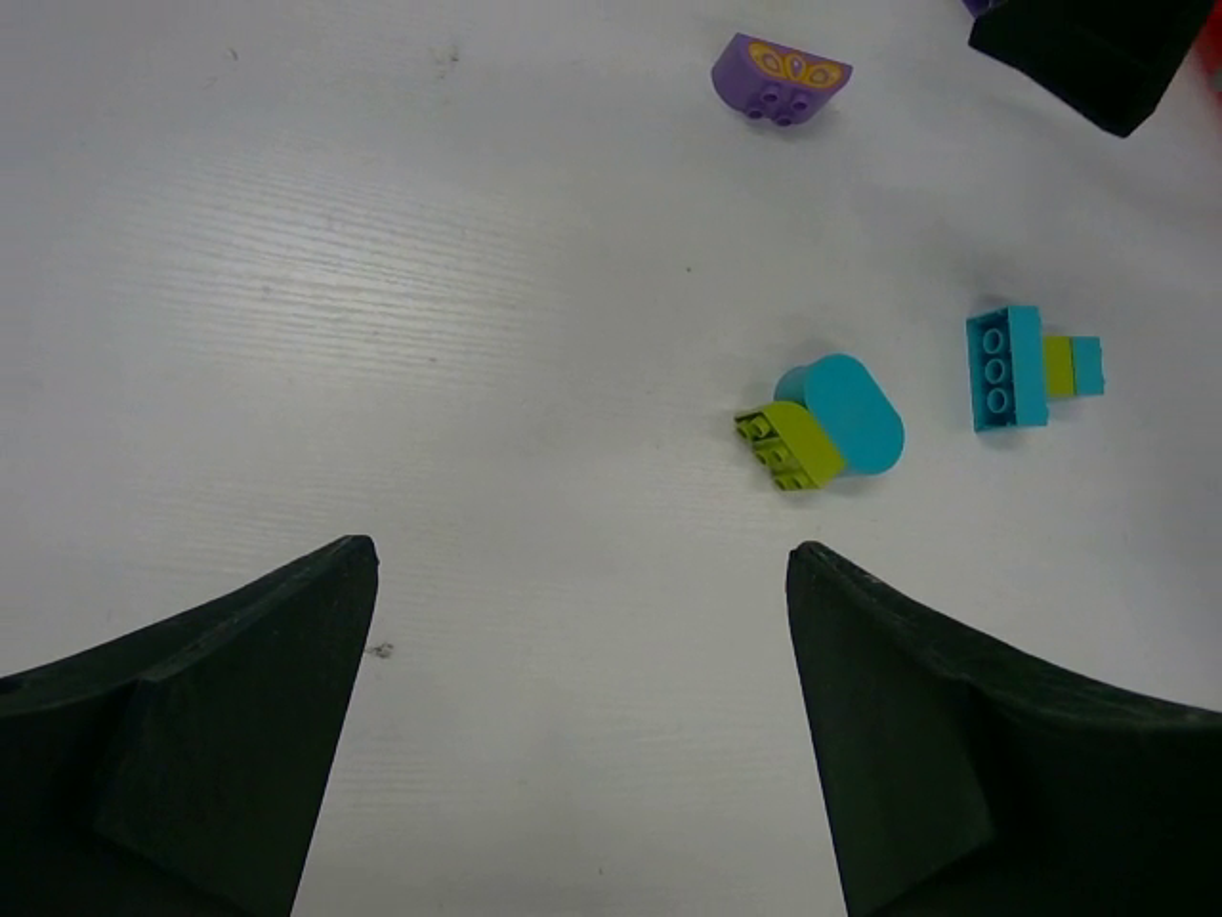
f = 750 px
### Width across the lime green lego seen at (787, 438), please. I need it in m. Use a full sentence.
The lime green lego seen at (787, 438) is approximately 0.031 metres in width.

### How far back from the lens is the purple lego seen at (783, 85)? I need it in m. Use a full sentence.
The distance between the lens and the purple lego seen at (783, 85) is 0.357 metres.

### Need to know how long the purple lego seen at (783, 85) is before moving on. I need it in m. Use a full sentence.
The estimate for the length of the purple lego seen at (783, 85) is 0.058 metres.

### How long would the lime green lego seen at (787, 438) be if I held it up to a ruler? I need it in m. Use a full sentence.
From one end to the other, the lime green lego seen at (787, 438) is roughly 0.045 metres.

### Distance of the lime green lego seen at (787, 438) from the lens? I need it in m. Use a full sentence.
In this image, the depth of the lime green lego seen at (787, 438) is roughly 0.342 metres.

